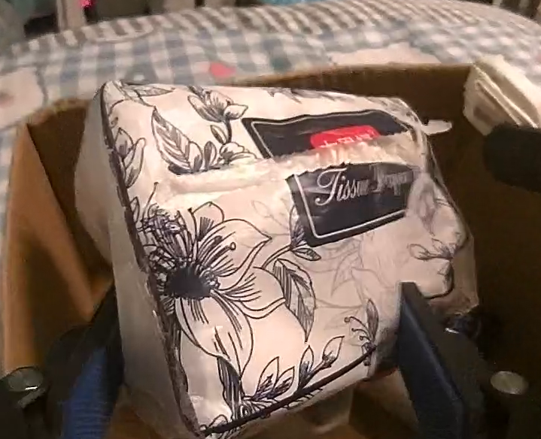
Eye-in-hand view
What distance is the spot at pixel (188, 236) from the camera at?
8.6 centimeters

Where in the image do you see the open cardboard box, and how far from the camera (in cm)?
(37, 231), 14.0 centimeters

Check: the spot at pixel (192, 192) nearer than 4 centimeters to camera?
no

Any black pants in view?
no

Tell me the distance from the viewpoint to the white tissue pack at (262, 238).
9.3 centimeters

